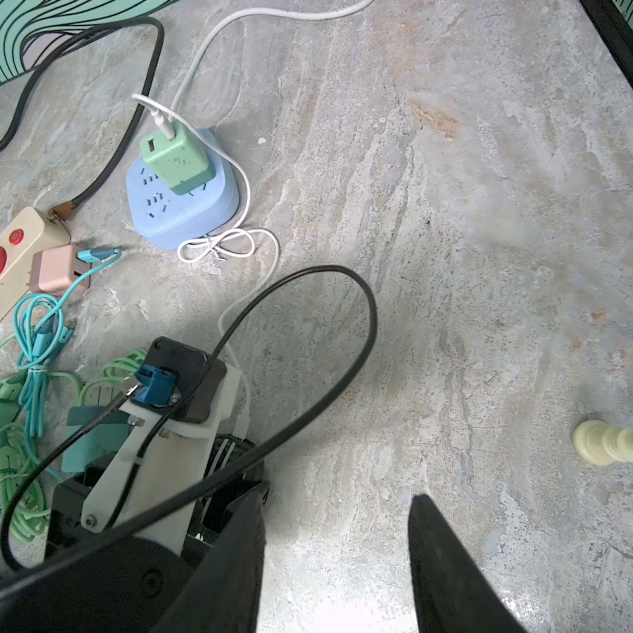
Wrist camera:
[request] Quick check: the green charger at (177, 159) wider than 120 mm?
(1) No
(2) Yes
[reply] 1
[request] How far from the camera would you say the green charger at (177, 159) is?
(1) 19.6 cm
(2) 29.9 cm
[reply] 2
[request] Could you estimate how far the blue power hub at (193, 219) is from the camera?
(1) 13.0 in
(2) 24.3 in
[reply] 1
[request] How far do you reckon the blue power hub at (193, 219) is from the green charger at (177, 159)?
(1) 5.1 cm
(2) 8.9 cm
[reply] 1
